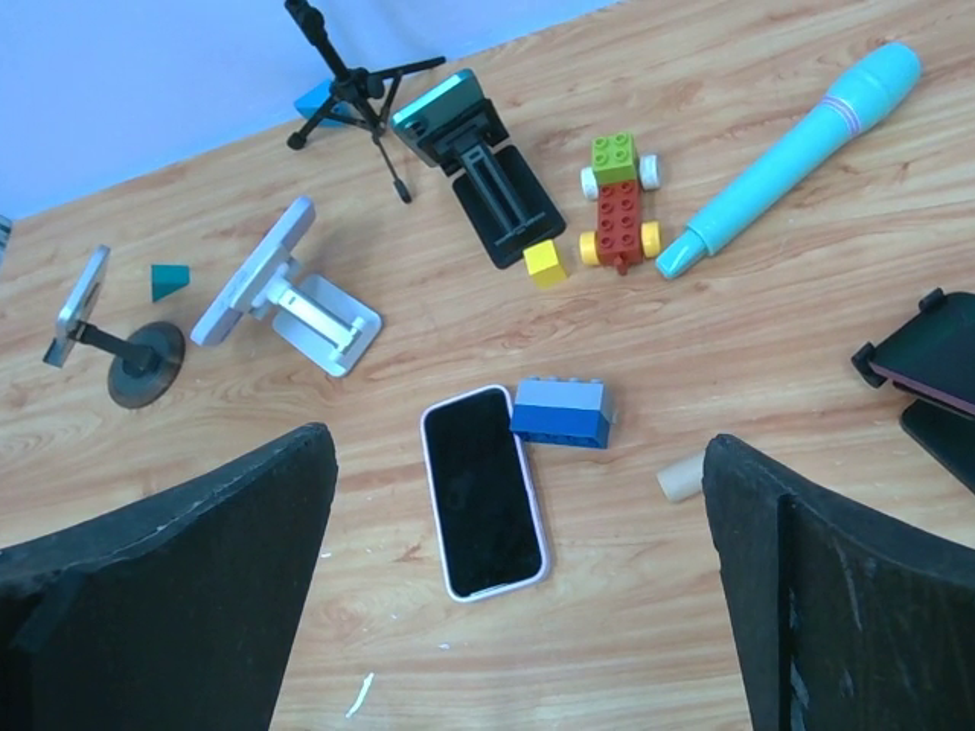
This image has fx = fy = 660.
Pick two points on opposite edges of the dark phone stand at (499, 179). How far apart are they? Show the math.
Physical span ≈ 7.0 cm
Edge pixels: (461, 203), (527, 162)
Span in pixels = √((527 − 461)² + (203 − 162)²) = 78 px
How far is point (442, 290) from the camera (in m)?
0.571
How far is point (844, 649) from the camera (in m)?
0.079
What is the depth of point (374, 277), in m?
0.603
